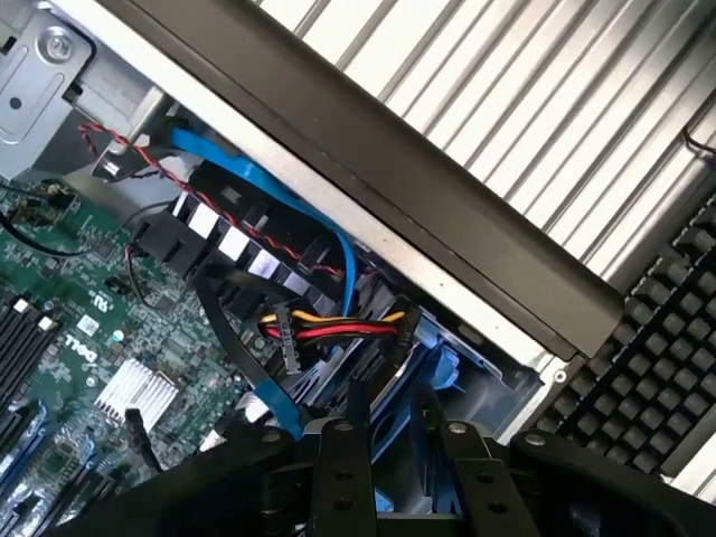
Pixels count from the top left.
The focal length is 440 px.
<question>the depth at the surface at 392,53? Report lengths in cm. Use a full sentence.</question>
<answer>Relative to the camera, the surface at 392,53 sits at a depth of 33.5 cm.</answer>
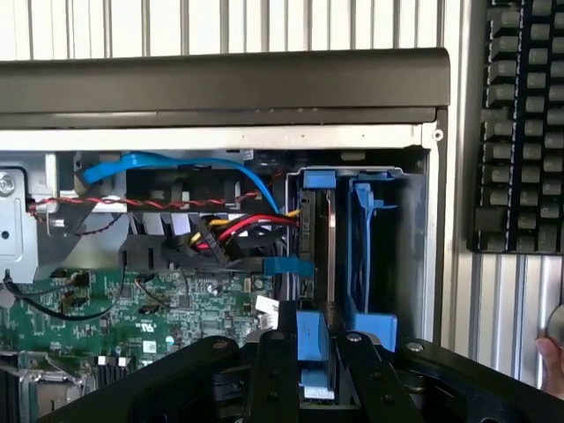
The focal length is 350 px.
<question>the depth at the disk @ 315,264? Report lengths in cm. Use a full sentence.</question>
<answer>Relative to the camera, the disk @ 315,264 sits at a depth of 18.6 cm.</answer>
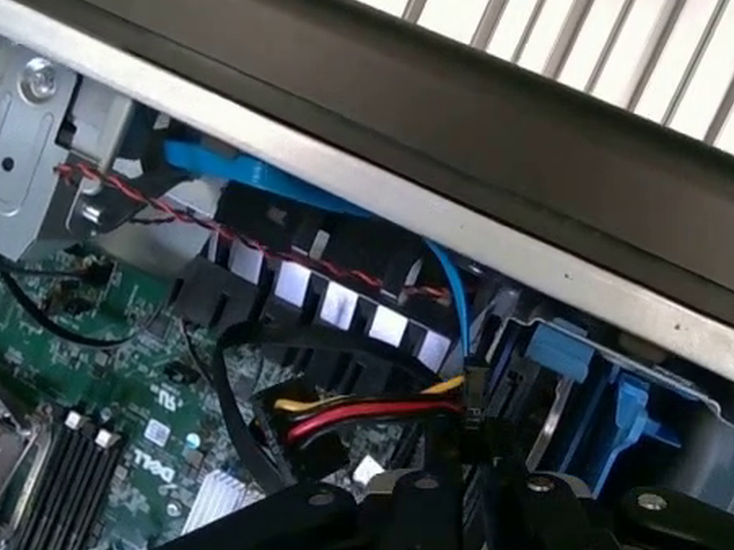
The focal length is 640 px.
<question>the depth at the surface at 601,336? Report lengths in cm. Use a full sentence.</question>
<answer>Relative to the camera, the surface at 601,336 sits at a depth of 16.6 cm.</answer>
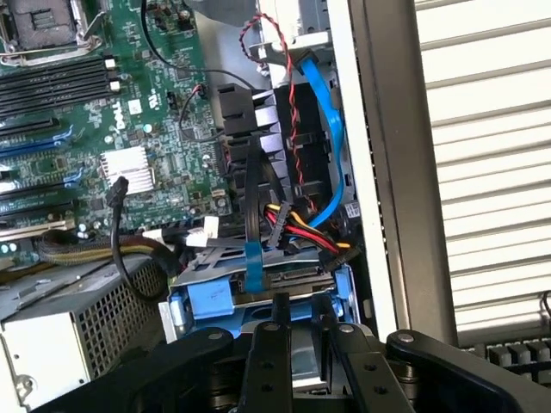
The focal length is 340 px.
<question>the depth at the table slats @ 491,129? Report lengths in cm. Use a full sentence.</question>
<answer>Relative to the camera, the table slats @ 491,129 sits at a depth of 35.3 cm.</answer>
